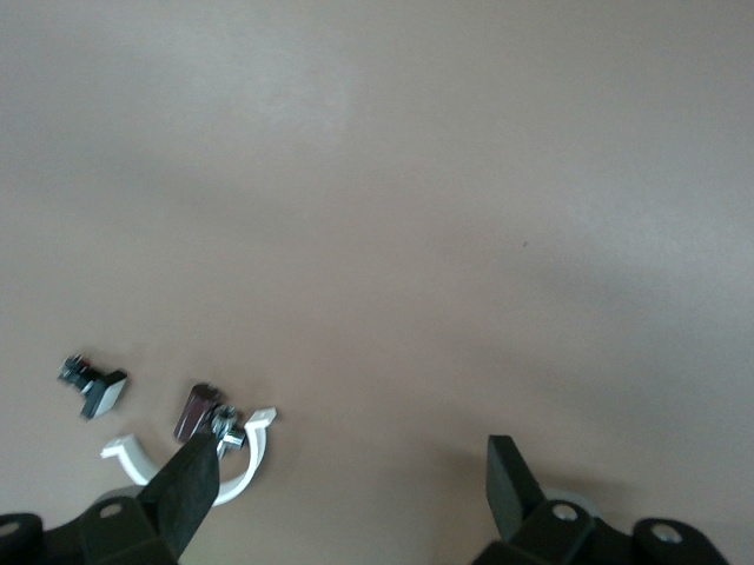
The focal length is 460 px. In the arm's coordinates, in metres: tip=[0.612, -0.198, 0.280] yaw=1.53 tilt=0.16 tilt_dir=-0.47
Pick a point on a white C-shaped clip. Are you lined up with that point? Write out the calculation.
White C-shaped clip: pixel (139, 467)
Spot straight below the gripper: (389, 283)
Gap right in the image ≈ -0.282 m
Gap up in the image ≈ -0.208 m
Image right, in the arm's axes = (cos(yaw), sin(yaw)) = (cos(1.53), sin(1.53)) = (0.041, 0.999)
Image up, in the arm's axes = (-sin(yaw), cos(yaw)) = (-0.999, 0.041)
Move = gap right · image right + gap up · image up = -0.282 · (0.041, 0.999) + (-0.208) · (-0.999, 0.041) = (0.196, -0.290) m
New position = tip + move = (0.612, -0.198) + (0.196, -0.290) = (0.808, -0.488) m
Distance to move = √(0.196² + (-0.290)²) = 0.350 m
Lined up (within 0.02 m)? 0.350 ≥ 0.02, so no
